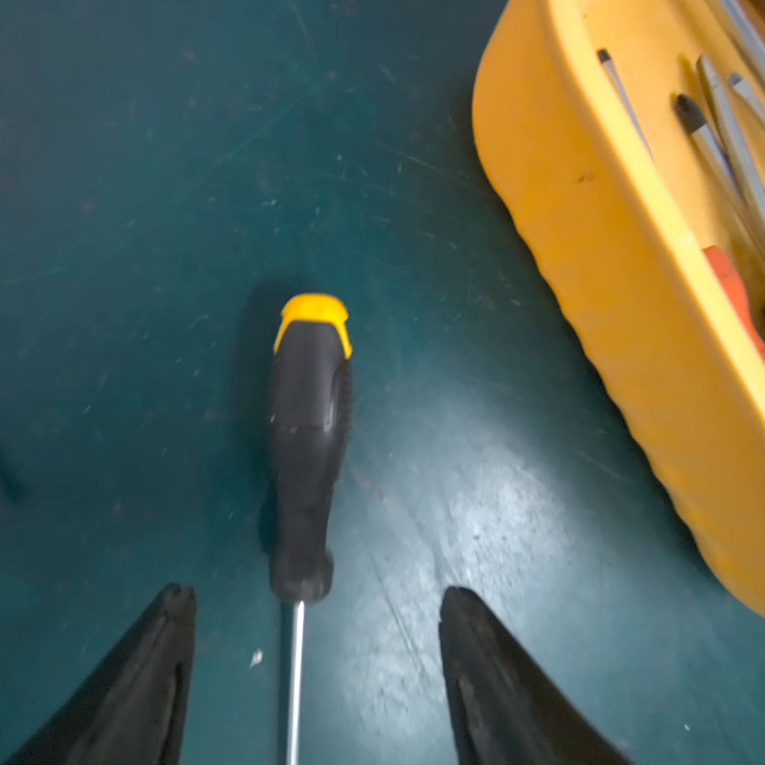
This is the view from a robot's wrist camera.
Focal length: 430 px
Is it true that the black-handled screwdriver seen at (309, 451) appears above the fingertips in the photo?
Yes.
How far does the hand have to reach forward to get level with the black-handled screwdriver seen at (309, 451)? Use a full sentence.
Depth-wise, along the approach, the black-handled screwdriver seen at (309, 451) lies in front of the fingers by 4.0 centimetres.
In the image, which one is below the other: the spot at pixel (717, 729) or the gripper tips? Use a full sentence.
In the image, the spot at pixel (717, 729) is below the gripper tips.
